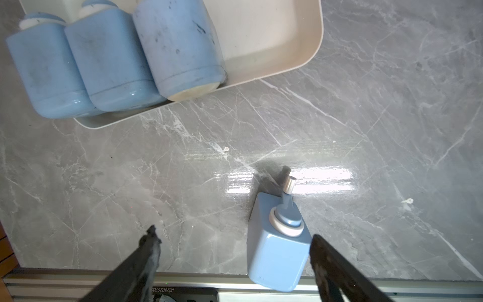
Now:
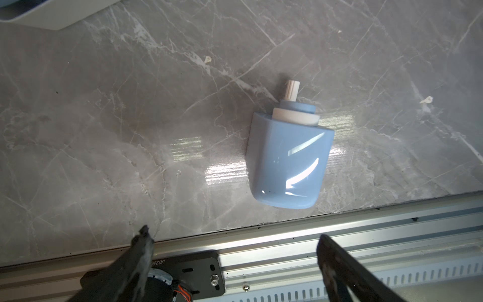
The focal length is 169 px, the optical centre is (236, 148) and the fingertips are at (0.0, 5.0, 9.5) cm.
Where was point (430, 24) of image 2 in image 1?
[412, 145]
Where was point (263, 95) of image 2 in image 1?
[267, 179]
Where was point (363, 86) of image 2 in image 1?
[351, 183]
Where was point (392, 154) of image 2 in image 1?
[374, 238]
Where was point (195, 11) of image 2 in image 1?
[220, 116]
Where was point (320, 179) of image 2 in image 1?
[298, 277]
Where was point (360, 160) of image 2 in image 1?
[346, 239]
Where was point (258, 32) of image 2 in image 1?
[268, 135]
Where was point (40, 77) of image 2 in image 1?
[102, 146]
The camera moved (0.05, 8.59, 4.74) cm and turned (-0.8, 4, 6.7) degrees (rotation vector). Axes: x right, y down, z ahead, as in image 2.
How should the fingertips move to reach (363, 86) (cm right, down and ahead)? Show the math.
Match in image 1: (351, 183)
Lens distortion: small, but non-square pixels can throw off triangulation
Depth ~ 18.4 cm
Right of the camera ~ 13.8 cm
Down from the camera ~ -6.4 cm
Offset = (right, down, depth) - fingertips = (13.8, -6.4, 18.4) - (0.0, 5.0, 9.5) = (13.8, -11.4, 8.9) cm
Would closing now pinch that exact spot? no
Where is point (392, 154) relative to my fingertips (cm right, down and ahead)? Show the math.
Match in image 1: (374, 238)
Lens distortion: small, but non-square pixels can throw off triangulation
Depth ~ 20.6 cm
Right of the camera = (x - centre x) * depth / focal length = (392 - 236) * 20.6 / 169 = 19.0 cm
Down from the camera = (y - centre y) * depth / focal length = (154 - 148) * 20.6 / 169 = 0.7 cm
Offset = (right, down, depth) - fingertips = (19.0, 0.7, 20.6) - (0.0, 5.0, 9.5) = (19.0, -4.3, 11.1) cm
Would closing now pinch that exact spot? no
